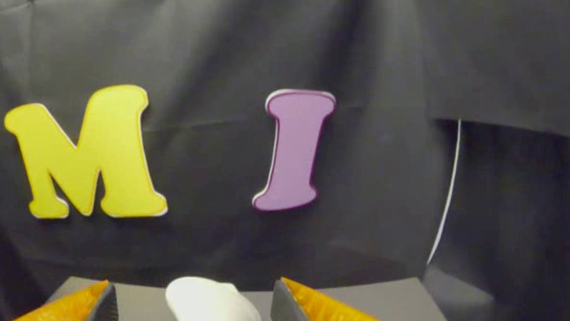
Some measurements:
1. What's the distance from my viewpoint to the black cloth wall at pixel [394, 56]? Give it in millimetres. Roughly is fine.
586
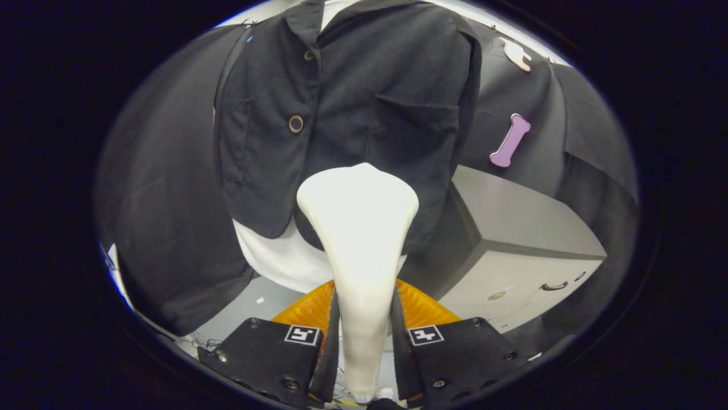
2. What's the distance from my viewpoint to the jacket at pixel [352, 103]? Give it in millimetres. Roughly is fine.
161
